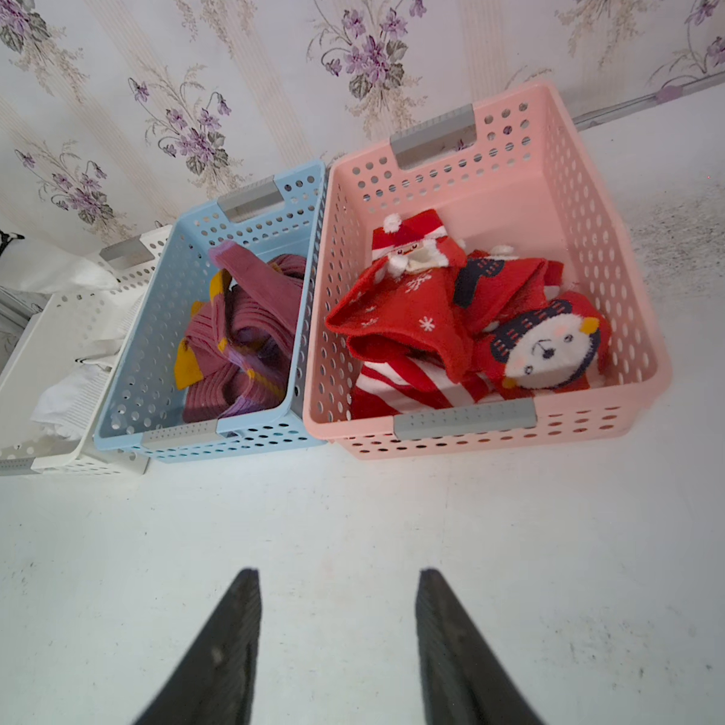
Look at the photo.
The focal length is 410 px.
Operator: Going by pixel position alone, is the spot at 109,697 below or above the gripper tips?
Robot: Below
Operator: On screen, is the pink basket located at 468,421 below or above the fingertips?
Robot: Above
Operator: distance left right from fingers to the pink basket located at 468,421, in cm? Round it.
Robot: Right 8 cm
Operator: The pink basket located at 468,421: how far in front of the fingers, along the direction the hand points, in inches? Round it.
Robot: 5 in
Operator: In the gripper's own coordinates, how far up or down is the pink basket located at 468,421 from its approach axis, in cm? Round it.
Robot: Down 5 cm
